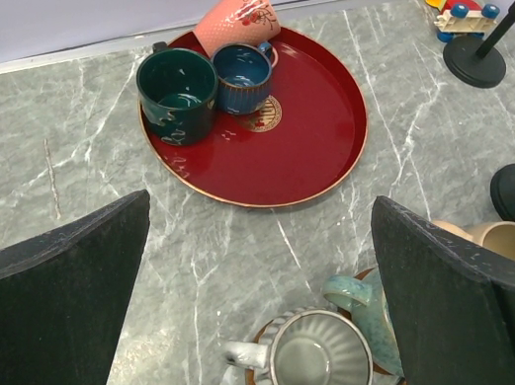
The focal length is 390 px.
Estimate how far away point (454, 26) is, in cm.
65.9
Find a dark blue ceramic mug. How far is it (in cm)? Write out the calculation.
Pixel: (242, 64)
Opposite edges: (244, 44), (246, 113)
Size in the image = √((246 - 244)² + (113 - 44)²) = 69 px
True size ≈ 9.1 cm
Depth = focal length · true size / size in the image = 390 · 9.1 / 69 = 51.4 cm
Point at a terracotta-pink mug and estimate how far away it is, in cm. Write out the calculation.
Pixel: (242, 18)
Opposite edges: (200, 44), (269, 3)
Size in the image = √((269 - 200)² + (44 - 3)²) = 80 px
True size ≈ 10.5 cm
Depth = focal length · true size / size in the image = 390 · 10.5 / 80 = 51.2 cm
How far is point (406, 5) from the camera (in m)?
0.71
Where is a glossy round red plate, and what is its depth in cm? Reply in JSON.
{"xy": [278, 156], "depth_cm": 50.0}
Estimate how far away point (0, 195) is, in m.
0.42
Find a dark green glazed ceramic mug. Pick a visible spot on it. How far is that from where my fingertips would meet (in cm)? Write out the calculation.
Where the fingertips would meet: at (260, 202), depth ≈ 14.9 cm
Dark green glazed ceramic mug: at (176, 79), depth ≈ 47.7 cm
Ahead = object depth - fingertip depth = 47.7 - 14.9 = 32.8 cm
Right of the fingertips ≈ -11.6 cm
Down from the fingertips ≈ -11.3 cm
Straight-line distance = √(ahead² + right² + down²) = √(32.8² + (-11.6)² + (-11.3)²) = 36.6 cm
